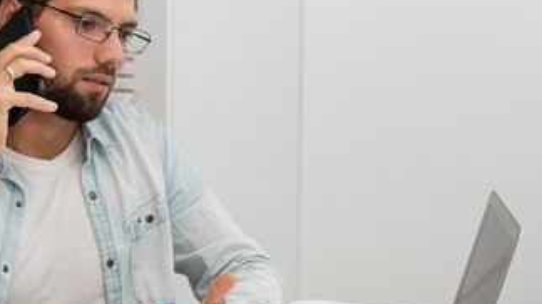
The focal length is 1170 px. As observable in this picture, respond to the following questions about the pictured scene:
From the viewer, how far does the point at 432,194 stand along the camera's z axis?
9.34 feet

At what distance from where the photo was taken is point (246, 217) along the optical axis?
118 inches

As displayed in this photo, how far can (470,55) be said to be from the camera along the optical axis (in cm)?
278

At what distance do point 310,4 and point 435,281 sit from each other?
2.47 feet

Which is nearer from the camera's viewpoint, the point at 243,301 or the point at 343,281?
the point at 243,301

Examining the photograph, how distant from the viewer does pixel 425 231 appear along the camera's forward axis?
2.86 m

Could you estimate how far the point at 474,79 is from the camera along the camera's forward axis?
2.77 m

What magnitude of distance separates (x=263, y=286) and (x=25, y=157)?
0.42m

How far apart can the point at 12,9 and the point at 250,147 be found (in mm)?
1221

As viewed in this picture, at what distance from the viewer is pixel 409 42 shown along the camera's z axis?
284 cm

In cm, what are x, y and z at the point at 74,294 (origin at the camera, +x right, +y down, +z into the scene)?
(-30, 22, 175)

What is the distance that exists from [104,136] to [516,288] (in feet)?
4.20

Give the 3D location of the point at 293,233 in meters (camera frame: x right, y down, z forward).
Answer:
(0.06, 0.21, 2.99)

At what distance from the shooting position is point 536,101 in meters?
2.72

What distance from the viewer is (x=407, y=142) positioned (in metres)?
2.86

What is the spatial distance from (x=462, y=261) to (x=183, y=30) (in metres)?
0.89

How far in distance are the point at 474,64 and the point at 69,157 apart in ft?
4.09

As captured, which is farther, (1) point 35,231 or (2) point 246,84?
(2) point 246,84

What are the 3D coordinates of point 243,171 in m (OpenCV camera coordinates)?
(-0.07, 0.05, 3.00)

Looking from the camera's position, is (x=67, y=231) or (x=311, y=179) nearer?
(x=67, y=231)

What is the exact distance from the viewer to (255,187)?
3006mm
